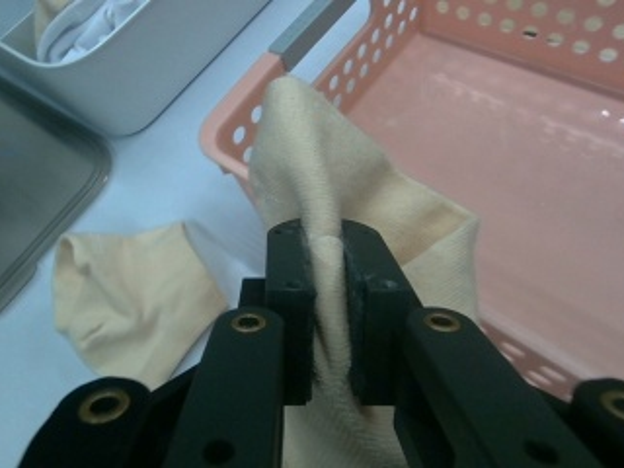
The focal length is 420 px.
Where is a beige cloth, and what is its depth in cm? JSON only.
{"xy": [139, 297], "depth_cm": 24.3}
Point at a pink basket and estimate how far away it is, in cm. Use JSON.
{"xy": [523, 100], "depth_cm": 26.8}
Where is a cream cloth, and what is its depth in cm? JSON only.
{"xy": [324, 180], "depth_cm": 10.3}
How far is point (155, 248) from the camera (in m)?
0.259
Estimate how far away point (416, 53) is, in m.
0.302
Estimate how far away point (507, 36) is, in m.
0.274
